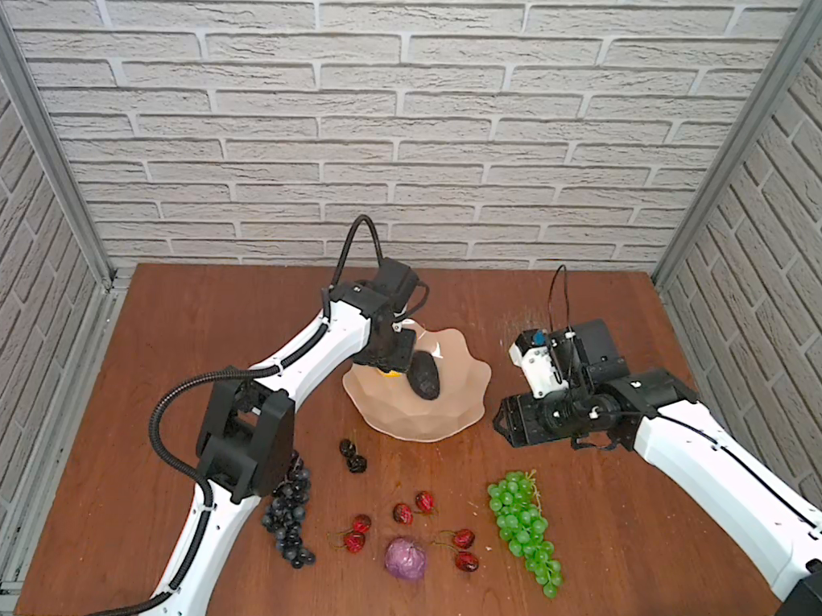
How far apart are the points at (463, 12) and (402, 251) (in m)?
0.48
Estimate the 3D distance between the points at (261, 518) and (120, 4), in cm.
80.0
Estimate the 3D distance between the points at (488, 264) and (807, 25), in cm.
63.8
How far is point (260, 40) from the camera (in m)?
0.91
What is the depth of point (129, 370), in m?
1.09
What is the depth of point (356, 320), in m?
0.73
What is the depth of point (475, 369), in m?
1.03
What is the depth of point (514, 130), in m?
1.03
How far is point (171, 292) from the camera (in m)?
1.22
